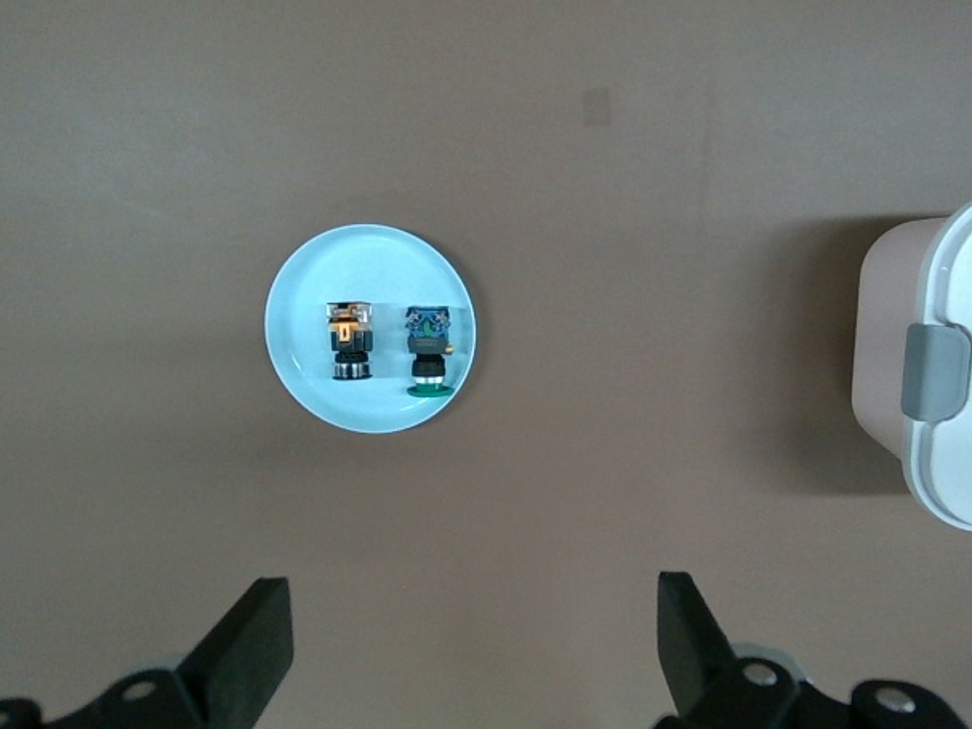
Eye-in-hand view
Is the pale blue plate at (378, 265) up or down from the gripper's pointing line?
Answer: Up
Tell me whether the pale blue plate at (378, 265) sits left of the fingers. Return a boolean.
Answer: True
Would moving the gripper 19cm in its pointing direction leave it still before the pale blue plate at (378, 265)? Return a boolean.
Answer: True
